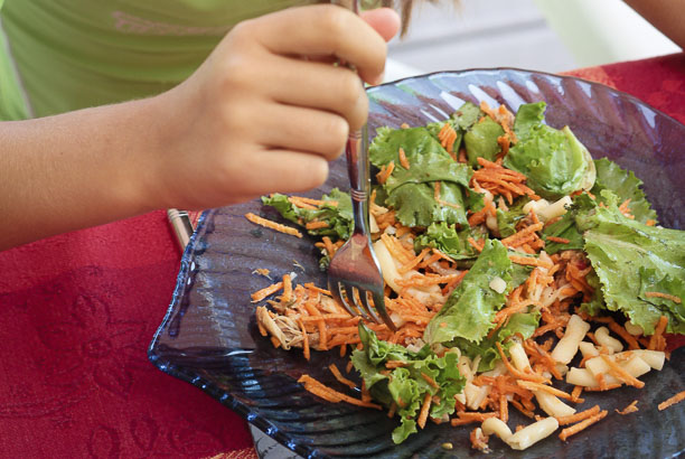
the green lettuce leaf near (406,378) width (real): 2.0 inches
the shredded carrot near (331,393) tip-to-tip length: 1.6 inches
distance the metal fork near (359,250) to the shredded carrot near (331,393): 2.7 inches
